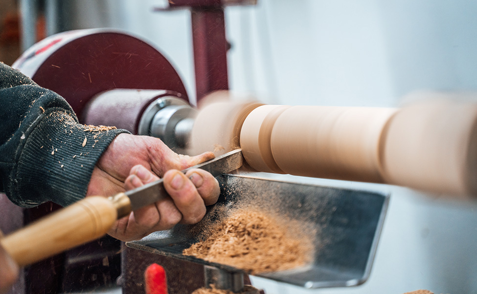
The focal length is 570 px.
Which is farther from the spot the photo was taken from, the red metal post at <210, 50> or the metal chisel blade at <158, 185>?
a) the metal chisel blade
b) the red metal post
b
The red metal post at <210, 50> width?
a) 0.043 m
b) 0.075 m
a
How far is the red metal post at <210, 50> located from the pile of sawdust at <253, 244>?
a) 0.542 m
b) 0.353 m
b
